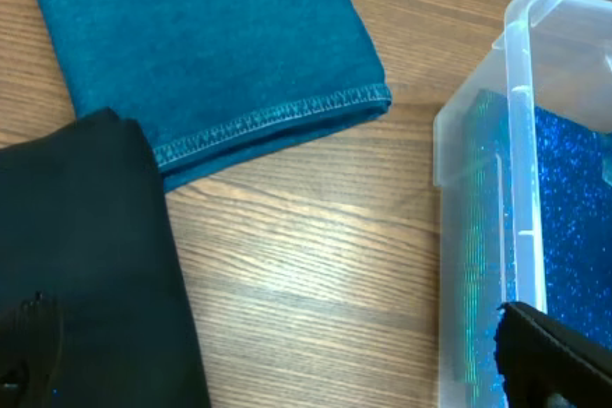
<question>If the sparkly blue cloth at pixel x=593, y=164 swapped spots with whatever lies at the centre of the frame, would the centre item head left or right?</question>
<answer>right</answer>
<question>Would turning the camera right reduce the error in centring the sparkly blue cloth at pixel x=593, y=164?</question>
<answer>yes</answer>
